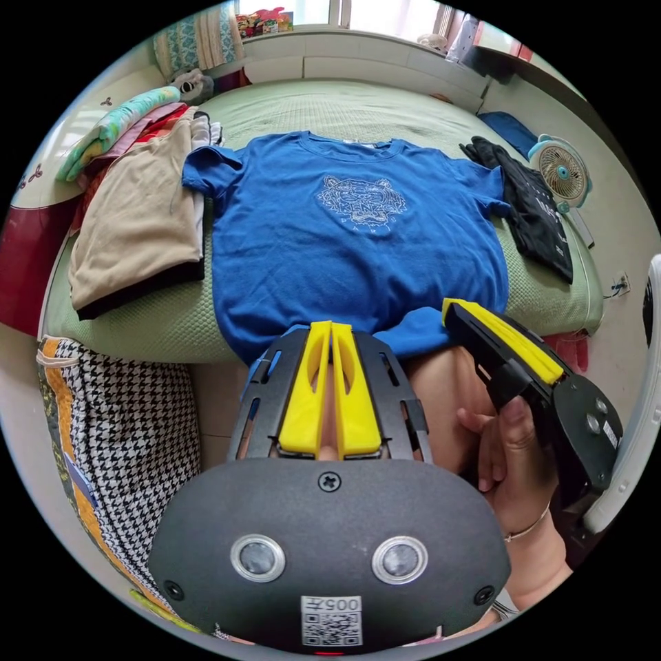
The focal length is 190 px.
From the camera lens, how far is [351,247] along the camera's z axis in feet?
0.721

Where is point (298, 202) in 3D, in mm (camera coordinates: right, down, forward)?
(-49, -189, 231)

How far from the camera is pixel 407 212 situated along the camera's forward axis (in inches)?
9.15

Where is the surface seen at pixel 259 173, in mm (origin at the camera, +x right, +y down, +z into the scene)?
(-119, -264, 233)

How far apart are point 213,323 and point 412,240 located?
279 millimetres

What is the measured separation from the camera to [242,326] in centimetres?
21.8

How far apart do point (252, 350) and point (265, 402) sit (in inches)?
6.68

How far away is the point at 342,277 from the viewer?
220mm

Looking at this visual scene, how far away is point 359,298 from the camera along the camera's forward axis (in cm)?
22.1

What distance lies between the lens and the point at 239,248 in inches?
8.64

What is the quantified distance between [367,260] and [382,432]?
198 mm

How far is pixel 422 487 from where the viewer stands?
0.044 m

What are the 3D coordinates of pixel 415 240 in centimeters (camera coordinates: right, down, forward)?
(10.9, -12.6, 22.3)

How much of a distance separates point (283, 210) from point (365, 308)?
17.7cm

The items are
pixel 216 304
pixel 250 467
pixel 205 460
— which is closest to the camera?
pixel 250 467

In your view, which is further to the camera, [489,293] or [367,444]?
[489,293]

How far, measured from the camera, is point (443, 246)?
224 mm

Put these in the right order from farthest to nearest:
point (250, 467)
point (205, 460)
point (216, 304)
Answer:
point (205, 460), point (216, 304), point (250, 467)

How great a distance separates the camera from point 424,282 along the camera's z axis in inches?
8.60

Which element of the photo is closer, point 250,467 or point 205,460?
point 250,467

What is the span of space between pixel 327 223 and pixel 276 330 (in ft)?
0.497

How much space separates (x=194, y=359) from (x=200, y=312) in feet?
0.268
